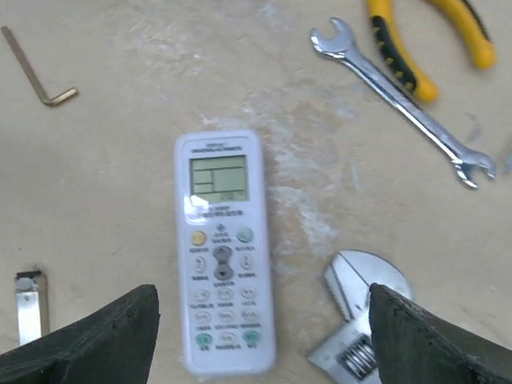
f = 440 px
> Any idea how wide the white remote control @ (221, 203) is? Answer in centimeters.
4.8 centimeters
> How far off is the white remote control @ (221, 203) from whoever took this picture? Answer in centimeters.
23.7 centimeters
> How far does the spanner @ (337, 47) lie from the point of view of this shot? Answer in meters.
0.261 meters
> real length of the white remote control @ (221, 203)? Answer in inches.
5.1 inches
